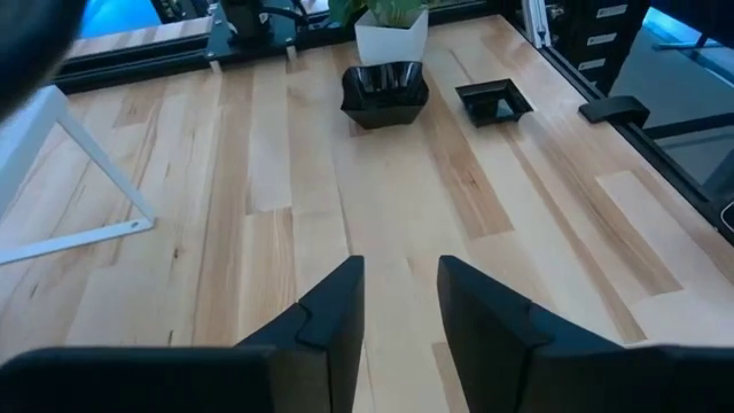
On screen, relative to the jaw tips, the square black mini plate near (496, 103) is higher.
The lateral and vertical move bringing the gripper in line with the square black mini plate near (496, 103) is 12 cm right and 3 cm up.
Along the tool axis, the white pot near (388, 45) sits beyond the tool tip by 36 cm.
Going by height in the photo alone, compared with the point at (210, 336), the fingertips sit higher.
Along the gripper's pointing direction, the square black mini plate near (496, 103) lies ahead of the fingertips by 31 cm.
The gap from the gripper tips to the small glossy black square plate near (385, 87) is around 35 cm.
